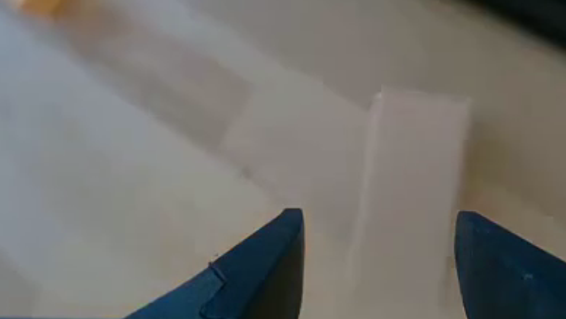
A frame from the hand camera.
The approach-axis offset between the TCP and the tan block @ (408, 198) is 1.9 inches.
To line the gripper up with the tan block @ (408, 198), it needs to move 0.5 inches right.
